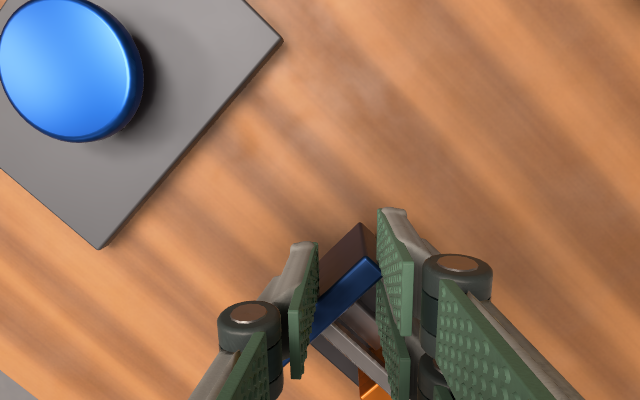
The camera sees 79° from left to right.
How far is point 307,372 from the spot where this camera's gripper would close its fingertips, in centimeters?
13.9

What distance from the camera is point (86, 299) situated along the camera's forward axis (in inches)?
10.83

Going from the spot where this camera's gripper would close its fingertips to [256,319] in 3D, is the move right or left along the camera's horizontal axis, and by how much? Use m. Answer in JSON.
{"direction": "left", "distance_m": 0.032}

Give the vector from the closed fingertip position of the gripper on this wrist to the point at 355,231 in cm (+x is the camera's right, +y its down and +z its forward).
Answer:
(0.8, -2.0, 5.6)

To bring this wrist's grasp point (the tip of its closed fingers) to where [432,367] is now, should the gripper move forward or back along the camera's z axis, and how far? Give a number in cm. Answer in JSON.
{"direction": "back", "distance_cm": 4.9}

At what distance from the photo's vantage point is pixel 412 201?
247 millimetres

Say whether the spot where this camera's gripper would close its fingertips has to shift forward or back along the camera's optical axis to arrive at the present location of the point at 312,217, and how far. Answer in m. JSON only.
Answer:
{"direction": "forward", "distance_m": 0.082}

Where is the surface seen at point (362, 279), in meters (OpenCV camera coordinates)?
(0.020, 0.038, 0.183)

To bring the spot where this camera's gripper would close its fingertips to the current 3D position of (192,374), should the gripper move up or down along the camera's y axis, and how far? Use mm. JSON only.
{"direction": "down", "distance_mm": 89}

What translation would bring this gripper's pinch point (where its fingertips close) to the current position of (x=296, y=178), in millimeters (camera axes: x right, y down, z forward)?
(-27, -52, 76)

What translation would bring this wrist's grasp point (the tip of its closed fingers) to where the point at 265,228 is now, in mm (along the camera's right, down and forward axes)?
(-48, -20, 85)

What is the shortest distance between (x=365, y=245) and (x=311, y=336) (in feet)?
0.171

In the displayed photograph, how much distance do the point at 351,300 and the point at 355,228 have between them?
5.6 centimetres

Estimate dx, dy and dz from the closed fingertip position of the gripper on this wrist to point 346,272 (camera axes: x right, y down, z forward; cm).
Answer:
(0.0, -0.4, 1.4)

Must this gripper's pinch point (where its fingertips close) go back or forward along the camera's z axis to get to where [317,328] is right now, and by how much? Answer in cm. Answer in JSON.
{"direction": "forward", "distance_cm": 1.9}

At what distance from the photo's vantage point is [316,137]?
0.791 ft

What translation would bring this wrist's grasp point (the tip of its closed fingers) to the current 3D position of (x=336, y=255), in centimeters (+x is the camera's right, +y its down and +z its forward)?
(-0.3, -0.7, 4.9)

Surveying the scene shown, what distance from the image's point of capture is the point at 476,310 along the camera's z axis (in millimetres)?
91

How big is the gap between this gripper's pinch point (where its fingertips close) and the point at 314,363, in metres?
0.132

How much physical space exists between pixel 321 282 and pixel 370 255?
0.110ft
